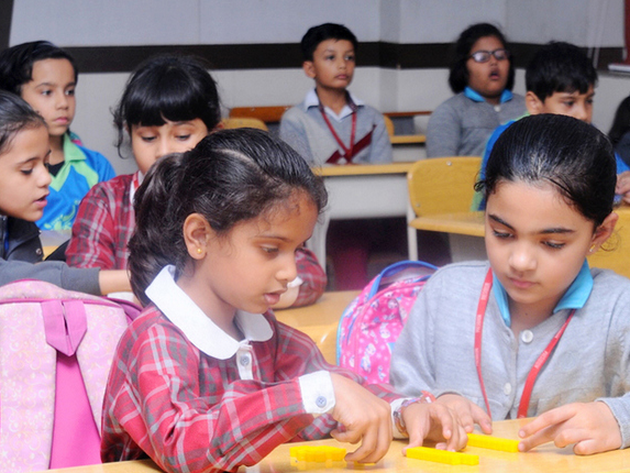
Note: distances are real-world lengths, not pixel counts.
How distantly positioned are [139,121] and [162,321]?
122cm

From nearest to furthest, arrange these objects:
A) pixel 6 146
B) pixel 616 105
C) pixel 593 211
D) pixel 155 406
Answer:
pixel 155 406
pixel 593 211
pixel 6 146
pixel 616 105

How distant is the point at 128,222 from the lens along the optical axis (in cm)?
241

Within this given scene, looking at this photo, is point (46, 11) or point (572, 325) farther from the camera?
point (46, 11)

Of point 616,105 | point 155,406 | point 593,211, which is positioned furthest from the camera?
point 616,105

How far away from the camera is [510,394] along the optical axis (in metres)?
1.52

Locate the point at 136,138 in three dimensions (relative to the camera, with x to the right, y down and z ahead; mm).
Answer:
(-385, -213, 2450)

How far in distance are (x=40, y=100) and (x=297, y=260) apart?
1531mm

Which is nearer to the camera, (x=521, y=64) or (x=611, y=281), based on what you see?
(x=611, y=281)

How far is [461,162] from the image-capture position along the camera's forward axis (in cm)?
407

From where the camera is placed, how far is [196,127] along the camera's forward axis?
2434 millimetres

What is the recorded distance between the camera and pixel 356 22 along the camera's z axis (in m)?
7.32

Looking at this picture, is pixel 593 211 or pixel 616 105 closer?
pixel 593 211

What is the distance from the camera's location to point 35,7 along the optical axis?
255 inches

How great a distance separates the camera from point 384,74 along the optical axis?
24.2 ft

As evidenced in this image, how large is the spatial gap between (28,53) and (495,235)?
251 centimetres

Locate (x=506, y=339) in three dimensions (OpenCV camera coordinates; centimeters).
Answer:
(26, 14, 153)

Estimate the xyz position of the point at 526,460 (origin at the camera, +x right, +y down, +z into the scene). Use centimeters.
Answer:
(22, 23, 116)

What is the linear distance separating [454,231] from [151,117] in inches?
45.8

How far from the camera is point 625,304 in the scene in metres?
1.48

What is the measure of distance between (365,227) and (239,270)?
12.4 ft

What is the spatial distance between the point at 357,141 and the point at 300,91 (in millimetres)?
2039

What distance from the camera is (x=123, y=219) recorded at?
2409 mm
